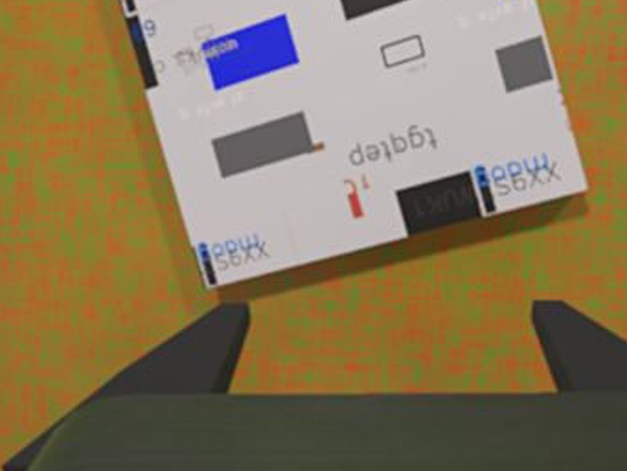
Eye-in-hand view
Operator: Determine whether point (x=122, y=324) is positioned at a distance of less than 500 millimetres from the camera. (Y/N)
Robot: Y
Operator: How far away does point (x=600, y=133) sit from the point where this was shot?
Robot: It's about 158 millimetres away.
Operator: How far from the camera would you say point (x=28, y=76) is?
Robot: 210 millimetres.
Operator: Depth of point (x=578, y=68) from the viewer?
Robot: The depth is 156 millimetres.
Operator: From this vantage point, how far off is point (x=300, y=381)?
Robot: Somewhere near 200 millimetres.
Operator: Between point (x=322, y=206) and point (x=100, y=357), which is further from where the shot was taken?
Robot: point (x=100, y=357)
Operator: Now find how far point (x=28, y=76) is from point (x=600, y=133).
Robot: Estimated: 203 millimetres.
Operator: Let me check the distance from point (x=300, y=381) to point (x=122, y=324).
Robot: That's roughly 71 millimetres.
